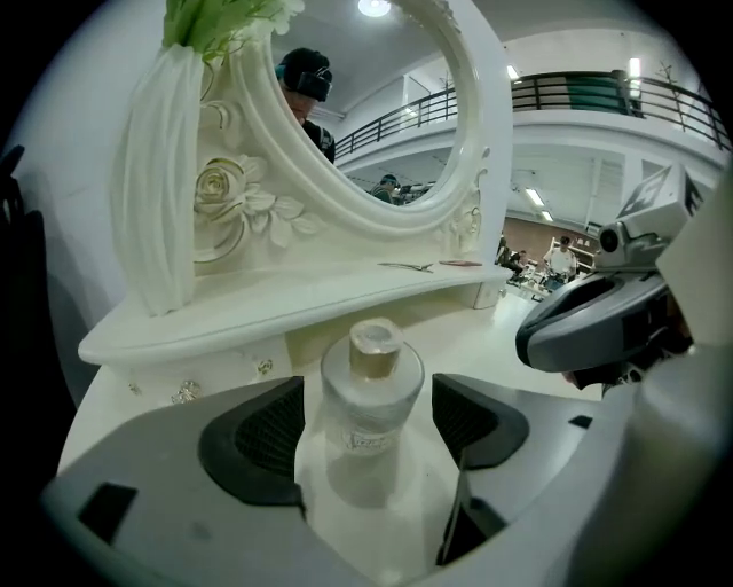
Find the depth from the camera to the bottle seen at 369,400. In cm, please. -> 8.4 centimeters.
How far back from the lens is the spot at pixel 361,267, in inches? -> 9.7 inches.
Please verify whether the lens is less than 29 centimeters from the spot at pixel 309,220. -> Yes.
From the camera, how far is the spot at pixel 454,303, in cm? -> 38.3 centimeters.
